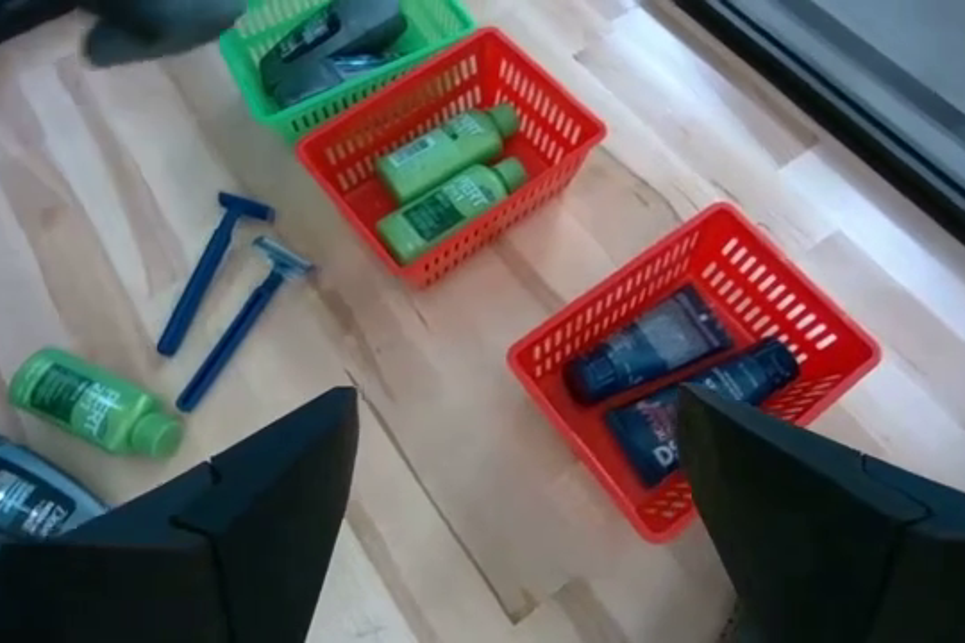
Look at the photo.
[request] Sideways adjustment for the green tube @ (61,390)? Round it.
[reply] Roughly 24 centimetres left.
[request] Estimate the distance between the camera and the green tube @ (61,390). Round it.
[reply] 32 centimetres, roughly.
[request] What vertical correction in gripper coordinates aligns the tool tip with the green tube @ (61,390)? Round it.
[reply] The up/down offset of the green tube @ (61,390) from the tool axis, in the gripper's frame, is 9 centimetres down.
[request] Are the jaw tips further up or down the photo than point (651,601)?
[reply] In the photo, the jaw tips appear further up.
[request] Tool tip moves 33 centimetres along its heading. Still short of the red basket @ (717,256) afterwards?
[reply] no
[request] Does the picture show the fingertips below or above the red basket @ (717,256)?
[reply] In the picture, the fingertips are below the red basket @ (717,256).
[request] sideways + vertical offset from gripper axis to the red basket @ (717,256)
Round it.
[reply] It's 13 centimetres right and 3 centimetres down in the gripper's frame.
